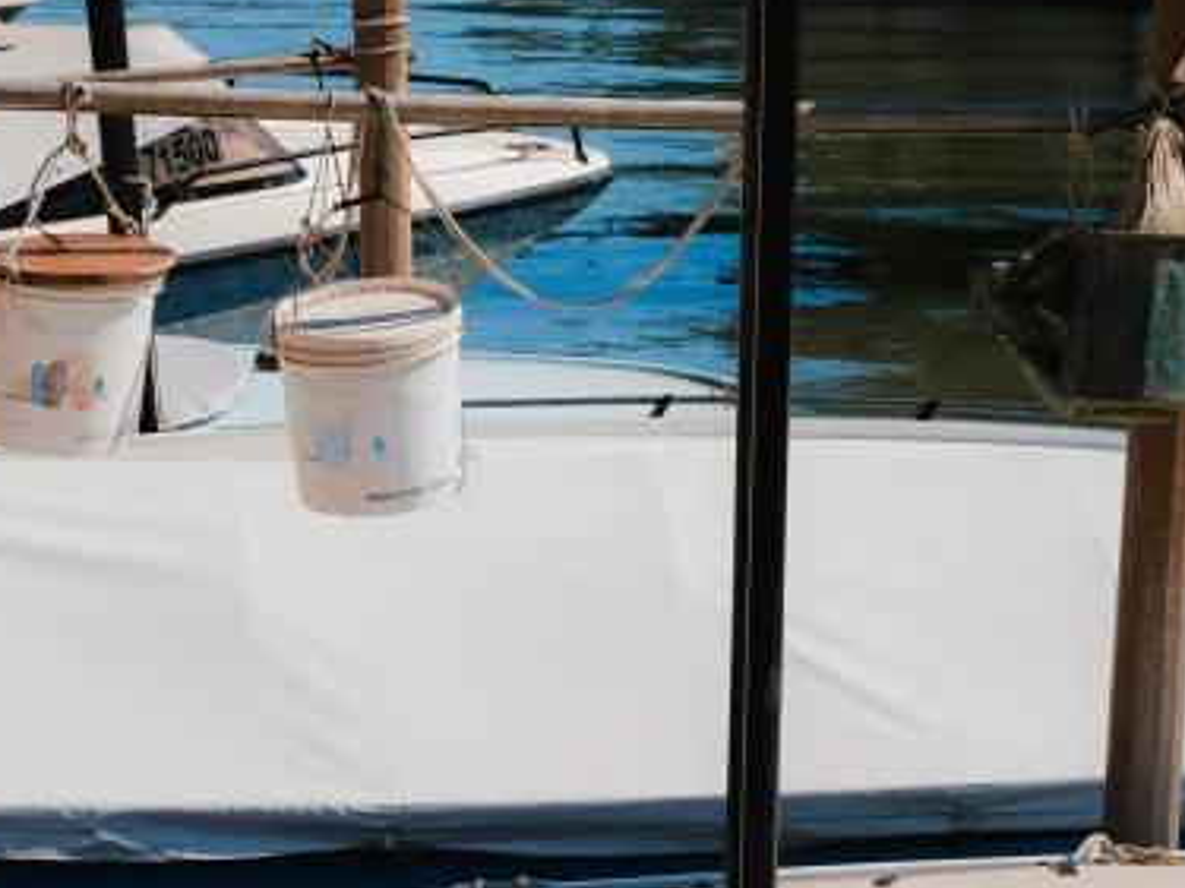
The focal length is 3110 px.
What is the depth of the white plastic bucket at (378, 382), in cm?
426.2
